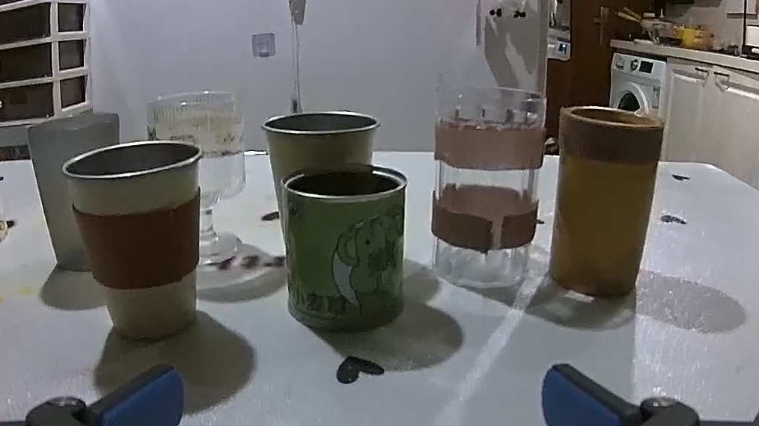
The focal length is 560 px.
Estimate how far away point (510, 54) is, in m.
1.255
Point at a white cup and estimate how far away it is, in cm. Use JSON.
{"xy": [132, 193], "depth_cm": 26.6}
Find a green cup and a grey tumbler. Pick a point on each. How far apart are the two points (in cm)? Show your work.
Green cup: pixel (345, 217), depth ≈ 29.9 cm
Grey tumbler: pixel (58, 140), depth ≈ 35.0 cm
Difference in the image plane ≈ 21.7 cm
Depth difference = 35.0 − 29.9 = 5.1 cm
Total distance = √(difference in the image plane² + depth difference²) = √(21.7² + 5.1²) = 22.3 cm
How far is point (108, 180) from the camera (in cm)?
25.9
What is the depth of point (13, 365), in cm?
27.2
